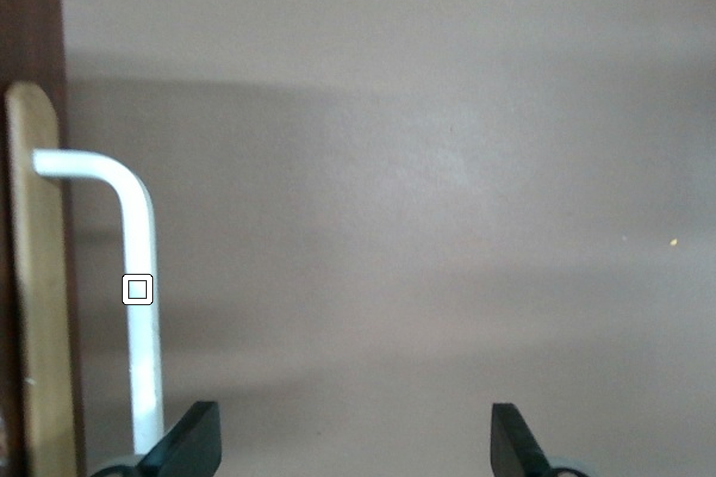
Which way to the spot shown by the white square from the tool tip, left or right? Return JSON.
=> {"result": "left"}
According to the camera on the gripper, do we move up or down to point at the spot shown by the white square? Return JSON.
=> {"result": "up"}
